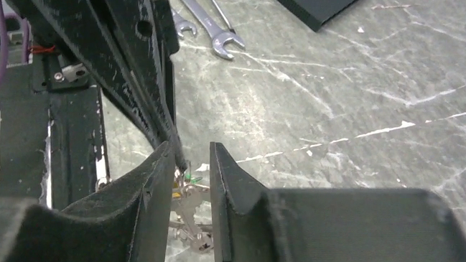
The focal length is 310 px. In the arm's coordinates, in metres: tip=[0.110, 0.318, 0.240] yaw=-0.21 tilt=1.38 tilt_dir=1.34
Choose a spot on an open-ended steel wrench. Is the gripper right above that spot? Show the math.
Open-ended steel wrench: pixel (220, 36)
Going straight down, the gripper lands at: (180, 226)
Offset right in the picture: about 0.050 m
Offset up in the picture: about 0.277 m
Picture right, in the arm's axes = (cos(yaw), sin(yaw)) = (cos(-0.21), sin(-0.21)) = (0.978, -0.208)
Picture up, in the arm's axes = (-sin(yaw), cos(yaw)) = (0.208, 0.978)
Move = offset right * picture right + offset up * picture up = 0.050 * (0.978, -0.208) + 0.277 * (0.208, 0.978) = (0.107, 0.261) m
Goal = tip + move = (0.110, 0.318) + (0.107, 0.261) = (0.217, 0.579) m
Distance to move = sqrt(0.107^2 + 0.261^2) = 0.282 m
Lined up (within 0.02 m)? 0.282 >= 0.02, so no
